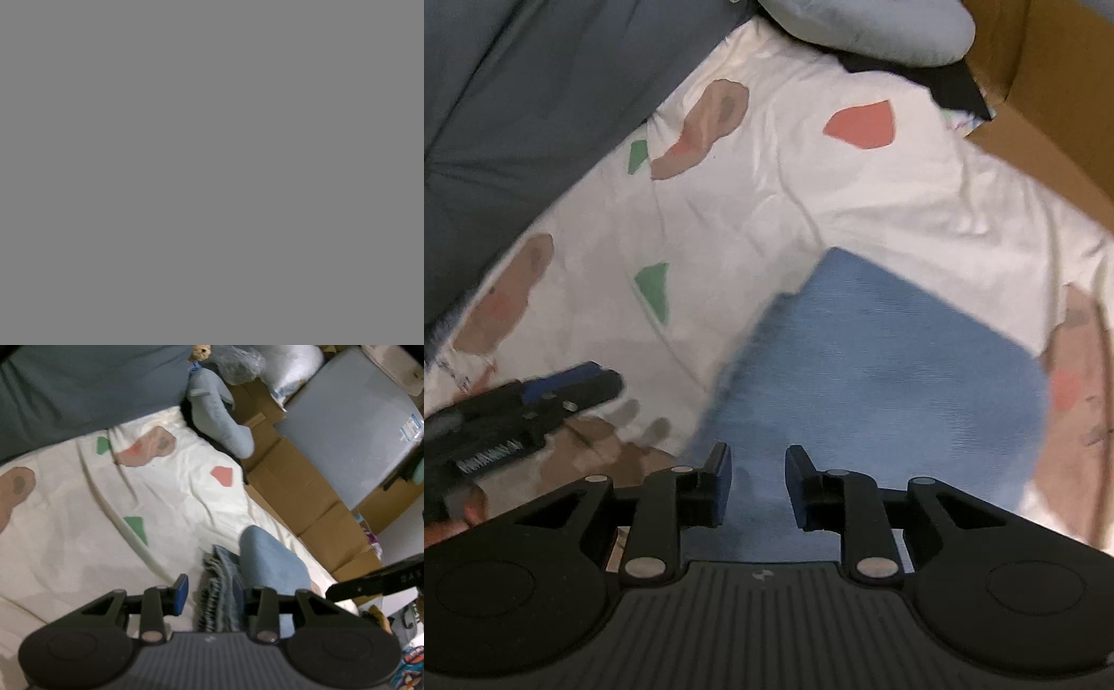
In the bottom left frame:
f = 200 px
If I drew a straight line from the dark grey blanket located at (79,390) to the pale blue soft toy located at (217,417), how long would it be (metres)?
0.310
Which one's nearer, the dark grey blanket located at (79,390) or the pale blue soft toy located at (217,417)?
dark grey blanket
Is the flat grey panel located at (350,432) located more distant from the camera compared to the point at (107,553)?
Yes
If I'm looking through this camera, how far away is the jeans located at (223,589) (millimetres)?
233
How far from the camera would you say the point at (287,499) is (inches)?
25.1
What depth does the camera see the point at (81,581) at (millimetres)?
177
